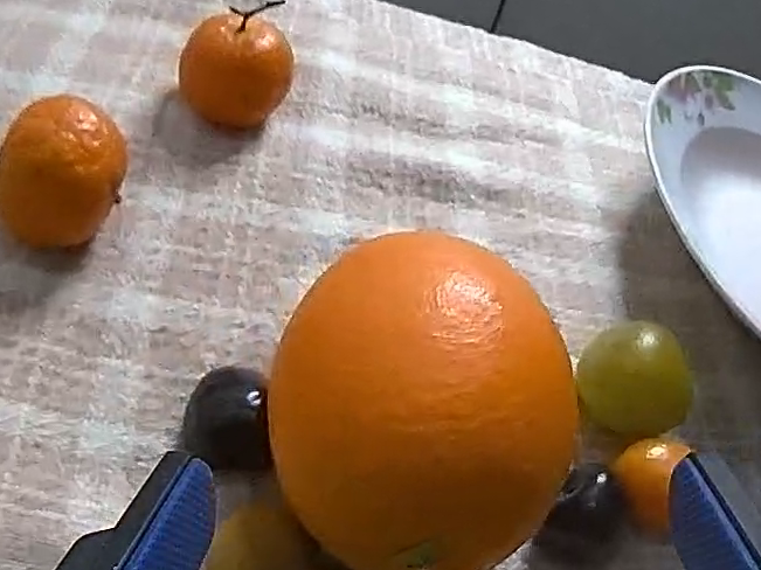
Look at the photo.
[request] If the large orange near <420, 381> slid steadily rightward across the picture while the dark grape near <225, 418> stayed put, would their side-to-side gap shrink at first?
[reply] No.
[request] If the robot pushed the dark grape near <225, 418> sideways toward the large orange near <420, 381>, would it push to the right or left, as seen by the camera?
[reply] Right.
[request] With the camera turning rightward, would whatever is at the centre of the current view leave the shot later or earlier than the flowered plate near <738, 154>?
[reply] Earlier.
